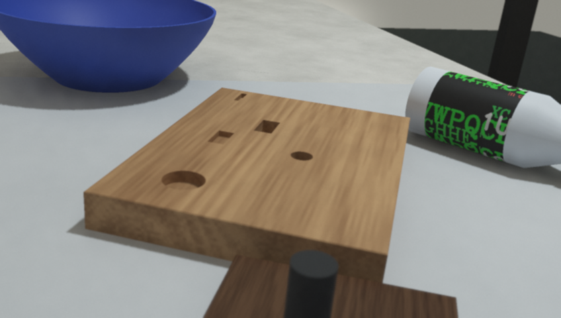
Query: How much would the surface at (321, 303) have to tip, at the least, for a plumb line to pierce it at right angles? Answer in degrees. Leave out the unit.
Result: 90
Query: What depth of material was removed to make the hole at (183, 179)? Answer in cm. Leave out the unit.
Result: 0.6
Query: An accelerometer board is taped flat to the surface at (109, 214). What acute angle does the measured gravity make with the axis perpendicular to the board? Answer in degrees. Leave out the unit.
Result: 90
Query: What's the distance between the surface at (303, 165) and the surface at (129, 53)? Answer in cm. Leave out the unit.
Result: 17.4
